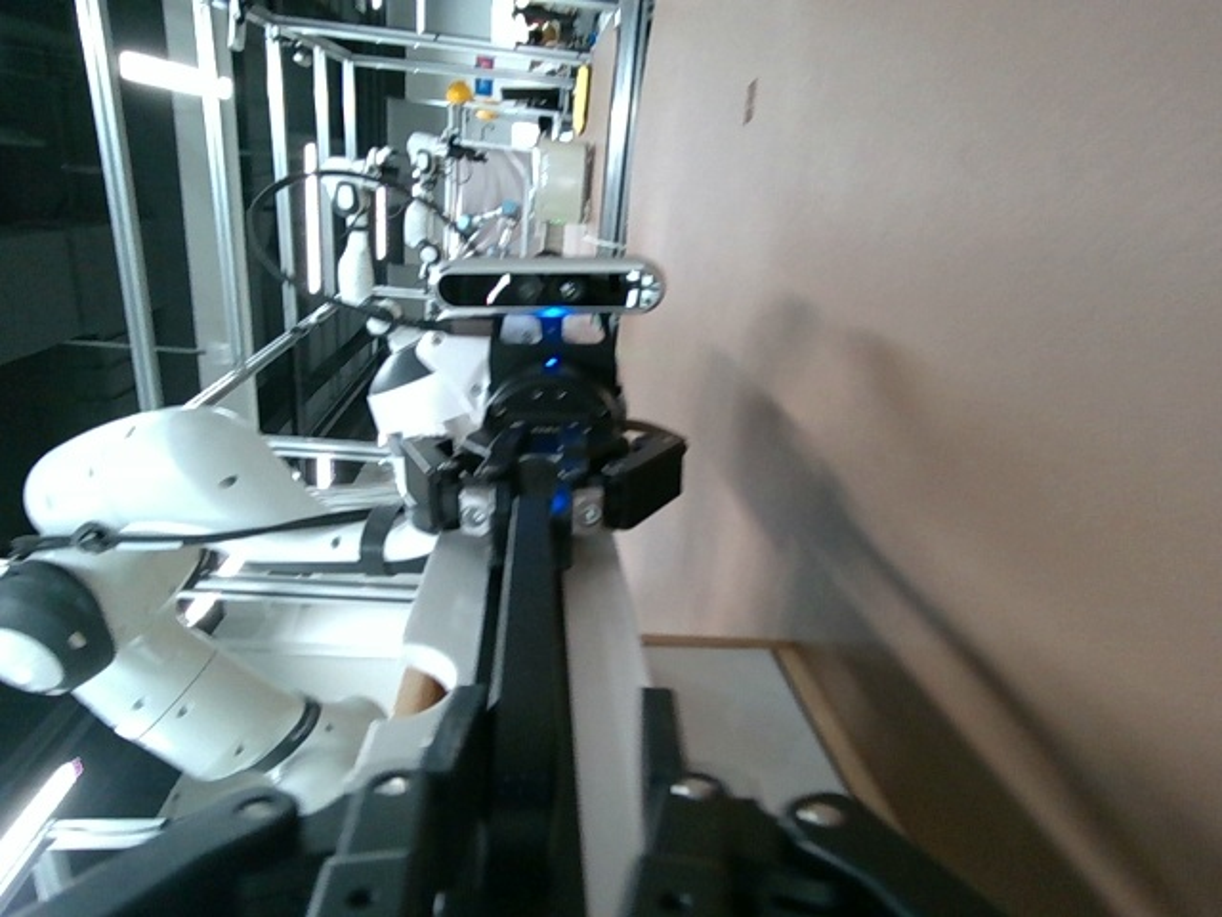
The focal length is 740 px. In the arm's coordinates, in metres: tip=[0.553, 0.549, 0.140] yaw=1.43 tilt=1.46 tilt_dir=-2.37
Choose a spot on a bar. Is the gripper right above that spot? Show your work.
Bar: pixel (529, 633)
Where the gripper would land: (1144, 734)
Error right in the image ≈ -0.002 m
Error up in the image ≈ 0.023 m
Image right, in the arm's axes = (cos(yaw), sin(yaw)) = (cos(1.43), sin(1.43)) = (0.140, 0.990)
Image up, in the arm's axes = (-sin(yaw), cos(yaw)) = (-0.990, 0.140)
Move = error right * image right + error up * image up = -0.002 * (0.140, 0.990) + 0.023 * (-0.990, 0.140) = (-0.023, 0.001) m
Goal = tip + move = (0.553, 0.549) + (-0.023, 0.001) = (0.530, 0.550) m
Length of the move = sqrt((-0.023)^2 + 0.001^2) = 0.023 m
Lined up (within 0.02 m)? 0.023 >= 0.02, so no
